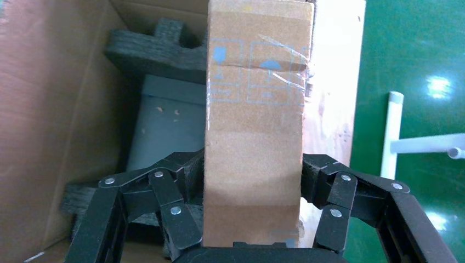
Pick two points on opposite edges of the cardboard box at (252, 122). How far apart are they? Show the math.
Actual size ~ 4.7 cm
Opposite edges: (207, 122), (301, 124)
Size in pixels = sqrt((301 - 207)**2 + (124 - 122)**2) = 94 px
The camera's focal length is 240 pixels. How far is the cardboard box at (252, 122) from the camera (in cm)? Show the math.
Distance = focal length * actual size / size in pixels = 240 * 4.7 / 94 = 12.0 cm
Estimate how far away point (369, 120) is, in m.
1.18
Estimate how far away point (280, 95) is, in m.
0.12
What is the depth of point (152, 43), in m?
0.41
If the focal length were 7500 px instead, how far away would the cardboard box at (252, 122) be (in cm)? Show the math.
Distance = focal length * actual size / size in pixels = 7500 * 4.7 / 94 = 375.0 cm
